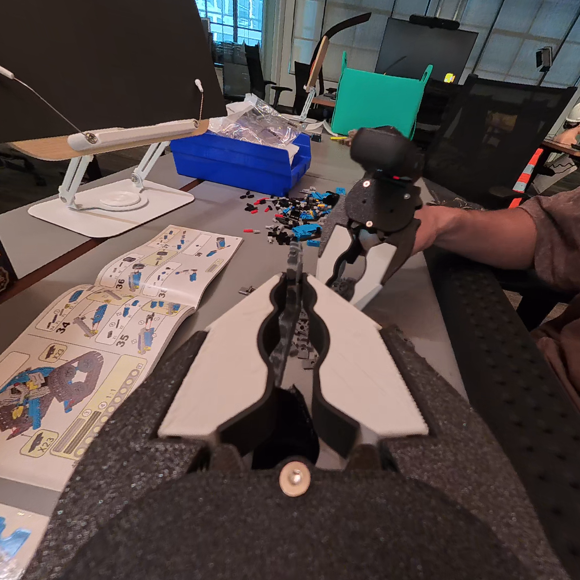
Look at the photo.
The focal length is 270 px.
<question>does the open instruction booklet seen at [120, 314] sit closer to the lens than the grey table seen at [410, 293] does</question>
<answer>yep</answer>
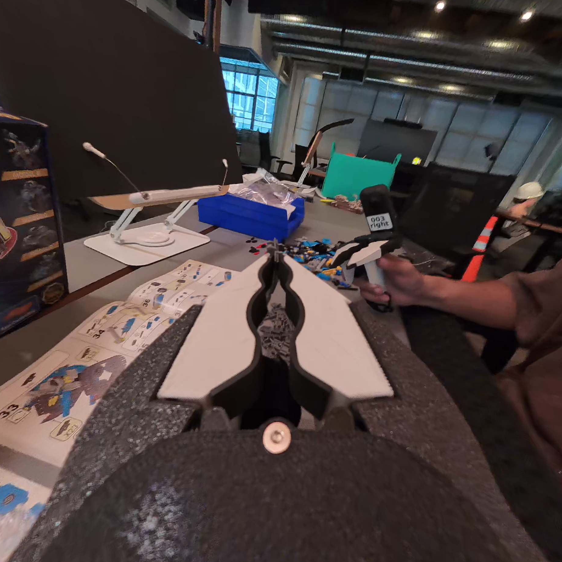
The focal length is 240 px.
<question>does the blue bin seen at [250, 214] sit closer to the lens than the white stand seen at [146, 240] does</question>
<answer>nope</answer>
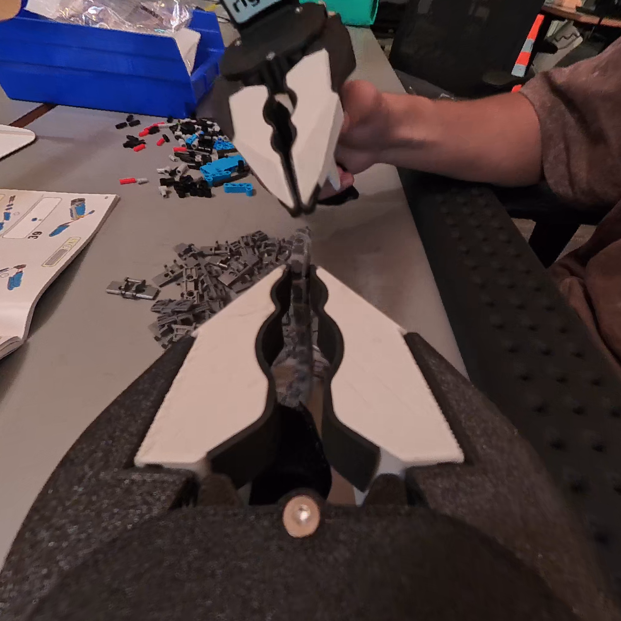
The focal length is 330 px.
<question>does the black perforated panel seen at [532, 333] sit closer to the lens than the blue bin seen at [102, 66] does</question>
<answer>yep</answer>
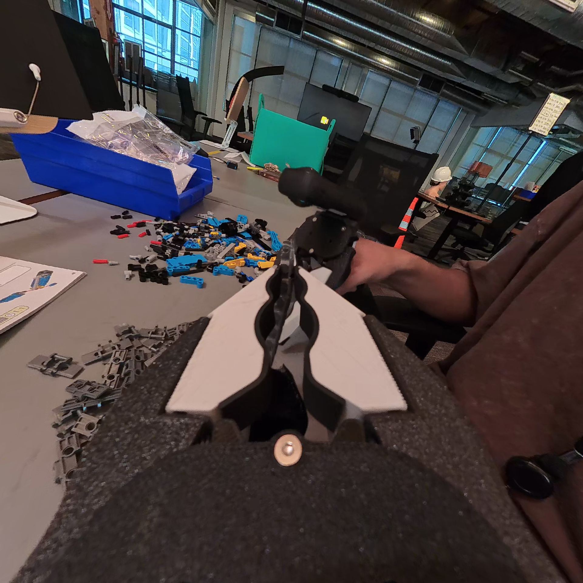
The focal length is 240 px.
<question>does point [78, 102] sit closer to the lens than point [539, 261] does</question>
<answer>nope</answer>
